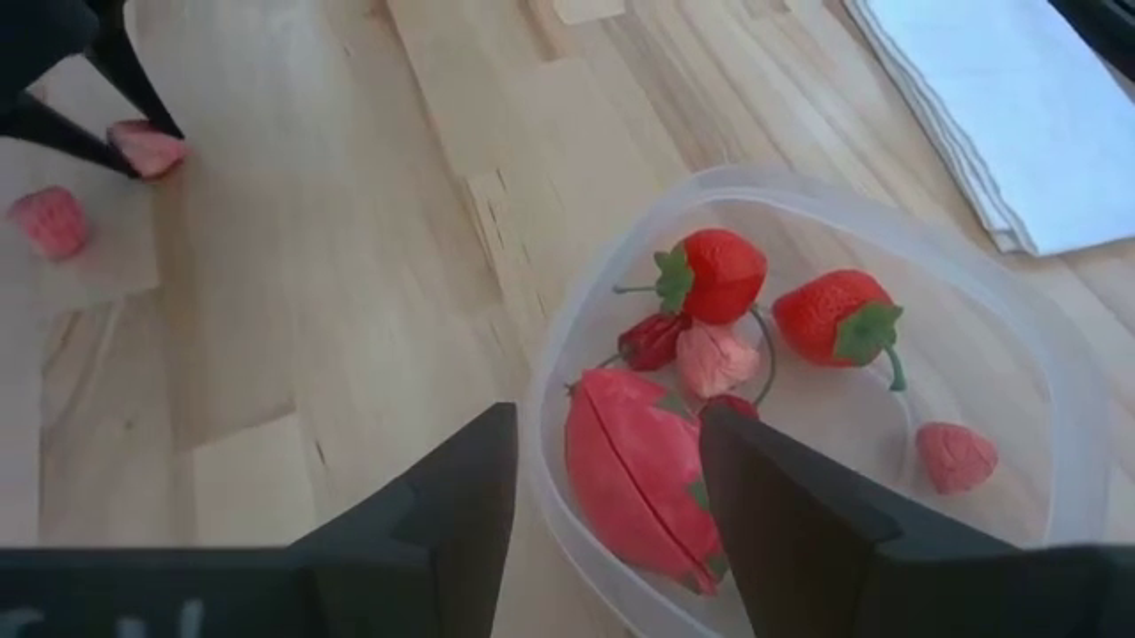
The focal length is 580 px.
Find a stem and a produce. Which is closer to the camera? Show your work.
Stem: at (900, 389), depth ≈ 23.4 cm
Produce: at (837, 316), depth ≈ 20.6 cm
Compare the depths: 20.6 < 23.4
Closer to the camera: produce
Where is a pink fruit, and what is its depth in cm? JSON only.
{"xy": [954, 451], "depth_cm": 20.1}
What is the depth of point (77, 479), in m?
0.211
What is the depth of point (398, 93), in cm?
30.6
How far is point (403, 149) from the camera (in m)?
0.288
